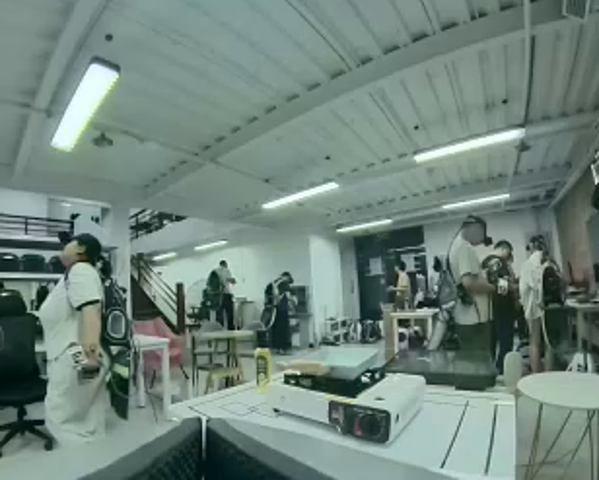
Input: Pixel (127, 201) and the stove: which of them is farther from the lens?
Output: Pixel (127, 201).
